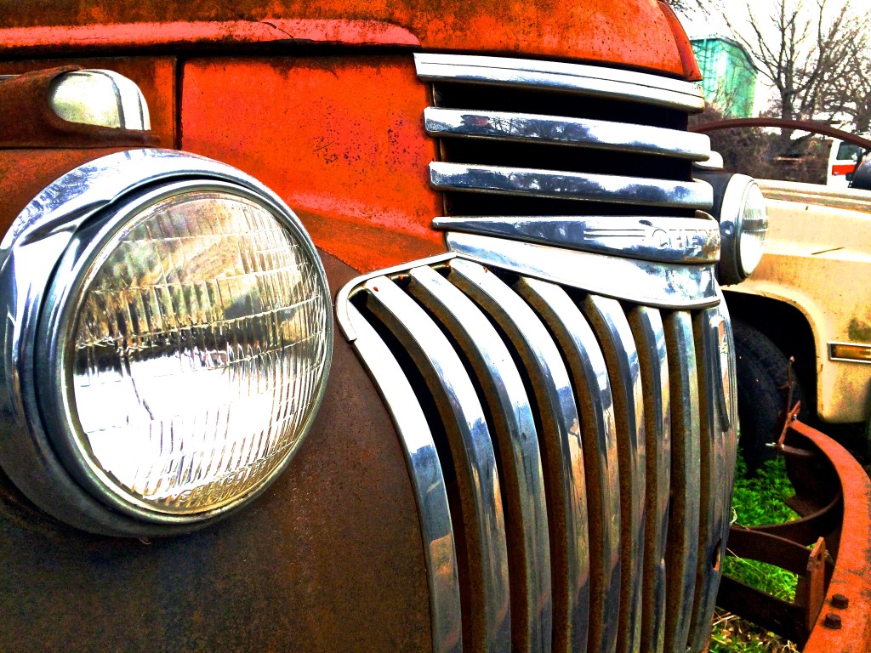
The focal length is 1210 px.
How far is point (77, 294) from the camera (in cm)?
64.4
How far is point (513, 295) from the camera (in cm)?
87.8
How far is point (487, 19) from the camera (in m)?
0.914
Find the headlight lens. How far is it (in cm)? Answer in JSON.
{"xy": [189, 353], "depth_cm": 67.8}
